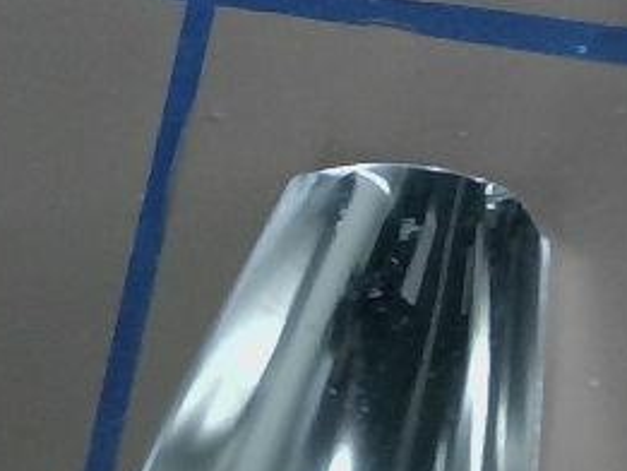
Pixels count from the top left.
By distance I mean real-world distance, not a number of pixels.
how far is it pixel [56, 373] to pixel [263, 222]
3.2 inches

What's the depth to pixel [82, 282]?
13.4 inches

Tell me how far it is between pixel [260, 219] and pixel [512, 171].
2.9 inches

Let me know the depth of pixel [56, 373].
13.5 inches

